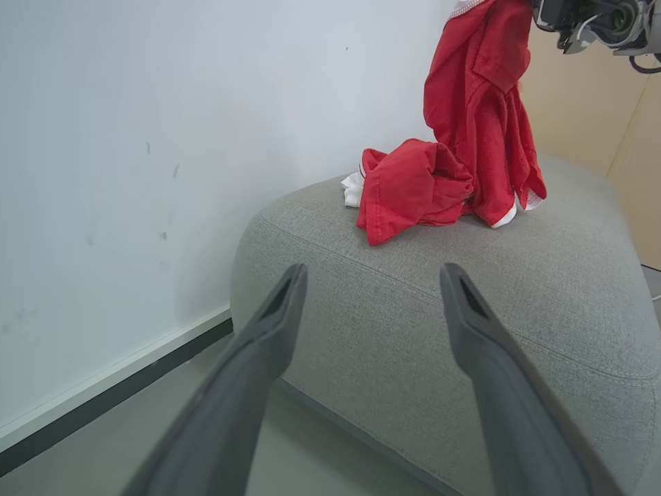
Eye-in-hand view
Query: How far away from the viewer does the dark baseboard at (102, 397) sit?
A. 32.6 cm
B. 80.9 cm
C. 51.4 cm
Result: C.
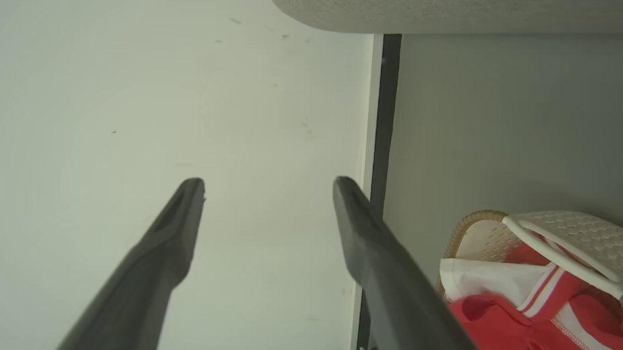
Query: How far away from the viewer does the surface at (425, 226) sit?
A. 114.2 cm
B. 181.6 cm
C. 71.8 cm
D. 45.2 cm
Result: C.
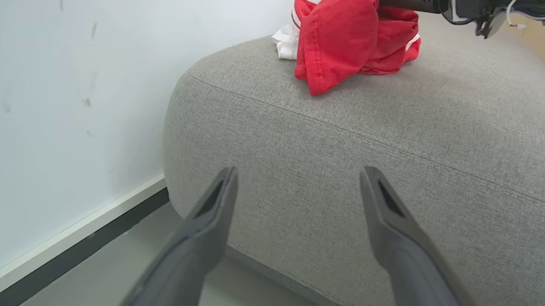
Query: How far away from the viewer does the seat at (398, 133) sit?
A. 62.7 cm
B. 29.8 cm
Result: B.
